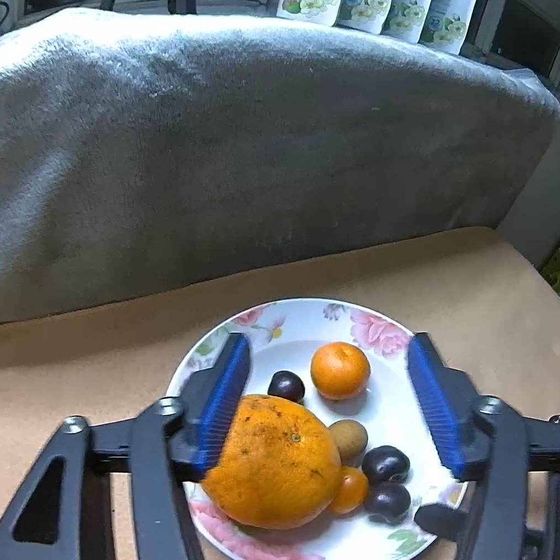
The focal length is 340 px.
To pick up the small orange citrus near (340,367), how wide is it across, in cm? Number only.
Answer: 3.5
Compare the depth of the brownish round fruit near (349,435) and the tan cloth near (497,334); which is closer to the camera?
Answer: brownish round fruit
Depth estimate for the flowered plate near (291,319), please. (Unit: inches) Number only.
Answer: 8.8
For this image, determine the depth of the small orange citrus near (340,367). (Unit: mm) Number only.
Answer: 191
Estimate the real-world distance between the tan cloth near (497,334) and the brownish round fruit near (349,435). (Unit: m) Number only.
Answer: 0.180
